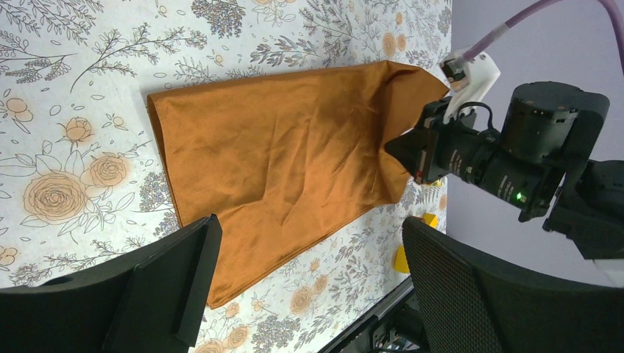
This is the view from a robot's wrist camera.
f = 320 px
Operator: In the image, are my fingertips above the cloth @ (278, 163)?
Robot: No.
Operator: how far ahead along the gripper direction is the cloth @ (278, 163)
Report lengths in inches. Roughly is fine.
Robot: 7 in.
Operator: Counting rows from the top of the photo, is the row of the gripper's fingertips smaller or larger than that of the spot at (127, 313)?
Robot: Smaller.
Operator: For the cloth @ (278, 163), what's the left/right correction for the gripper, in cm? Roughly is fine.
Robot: Left 4 cm.
